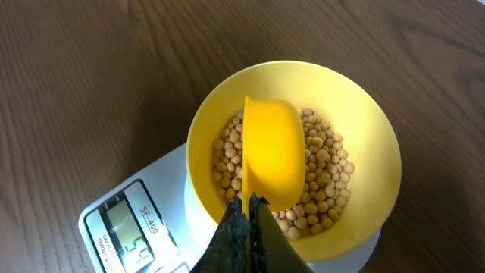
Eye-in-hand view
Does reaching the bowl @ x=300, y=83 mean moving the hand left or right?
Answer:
Looks like right.
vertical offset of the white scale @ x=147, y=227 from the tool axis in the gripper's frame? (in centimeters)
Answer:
In the end effector's frame, the vertical correction needed to align with the white scale @ x=147, y=227 is 6.9 cm down.
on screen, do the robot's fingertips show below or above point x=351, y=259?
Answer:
In the picture, the robot's fingertips are above point x=351, y=259.
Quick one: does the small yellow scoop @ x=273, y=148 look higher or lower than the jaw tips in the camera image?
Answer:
The small yellow scoop @ x=273, y=148 is higher in the camera image.
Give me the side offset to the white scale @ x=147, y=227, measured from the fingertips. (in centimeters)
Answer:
Roughly 7.1 cm to the left for the white scale @ x=147, y=227.
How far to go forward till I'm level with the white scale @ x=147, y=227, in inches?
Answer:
2.7 in from the fingertips.
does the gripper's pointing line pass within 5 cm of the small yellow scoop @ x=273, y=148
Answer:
Yes.
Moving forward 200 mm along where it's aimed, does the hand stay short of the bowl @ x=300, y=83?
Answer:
No.
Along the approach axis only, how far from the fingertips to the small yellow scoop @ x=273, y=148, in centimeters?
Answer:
Roughly 2.8 cm.
